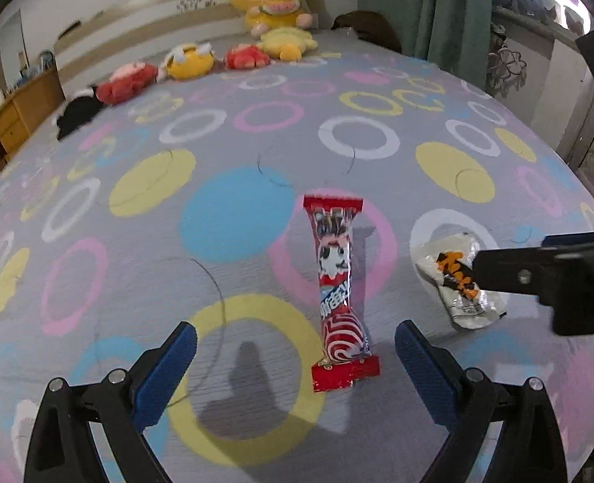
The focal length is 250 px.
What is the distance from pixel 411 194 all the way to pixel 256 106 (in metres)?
0.271

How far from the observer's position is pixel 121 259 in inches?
6.95

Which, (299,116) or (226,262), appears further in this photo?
(299,116)

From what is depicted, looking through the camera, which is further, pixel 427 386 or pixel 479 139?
pixel 479 139

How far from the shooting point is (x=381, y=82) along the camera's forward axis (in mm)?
443

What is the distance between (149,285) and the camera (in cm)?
16.2

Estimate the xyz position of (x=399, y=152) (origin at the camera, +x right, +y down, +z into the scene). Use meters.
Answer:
(0.120, -0.105, 0.263)

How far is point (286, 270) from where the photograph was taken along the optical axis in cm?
17.1

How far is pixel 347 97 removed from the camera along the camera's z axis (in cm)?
37.0

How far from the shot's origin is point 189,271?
0.170m

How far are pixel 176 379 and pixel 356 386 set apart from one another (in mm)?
97

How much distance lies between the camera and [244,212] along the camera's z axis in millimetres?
205

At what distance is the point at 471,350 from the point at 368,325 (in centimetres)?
8.0

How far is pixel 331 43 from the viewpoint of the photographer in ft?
2.647

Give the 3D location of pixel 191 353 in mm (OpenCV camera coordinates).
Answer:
(-49, 51, 101)

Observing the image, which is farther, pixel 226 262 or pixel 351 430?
pixel 226 262

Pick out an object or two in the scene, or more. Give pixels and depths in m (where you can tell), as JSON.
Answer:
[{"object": "sachet", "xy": [459, 283], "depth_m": 0.147}, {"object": "grey ring-patterned bedspread", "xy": [237, 223]}, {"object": "long red snack wrapper", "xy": [336, 289], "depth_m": 0.133}, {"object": "wooden dresser", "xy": [0, 124]}]

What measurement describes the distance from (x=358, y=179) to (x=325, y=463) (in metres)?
0.227
